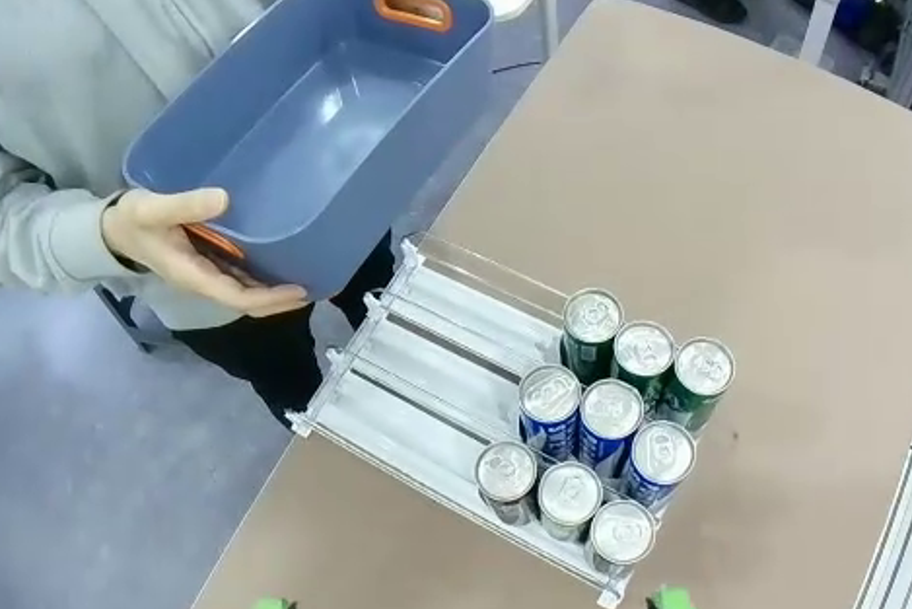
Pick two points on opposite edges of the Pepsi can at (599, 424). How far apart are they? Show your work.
Real size ~ 4.4 cm
Edges: (580, 416), (630, 438)
Size in pixels = sqrt((630 - 580)**2 + (438 - 416)**2) = 55 px
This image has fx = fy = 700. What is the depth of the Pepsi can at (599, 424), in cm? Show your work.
Depth = focal length * real size / size in pixels = 700 * 4.4 / 55 = 56.0 cm
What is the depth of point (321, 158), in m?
0.569
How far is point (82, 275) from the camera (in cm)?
50.5
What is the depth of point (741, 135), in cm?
81.1
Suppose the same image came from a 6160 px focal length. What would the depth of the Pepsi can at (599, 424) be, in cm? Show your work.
Depth = focal length * real size / size in pixels = 6160 * 4.4 / 55 = 492.8 cm
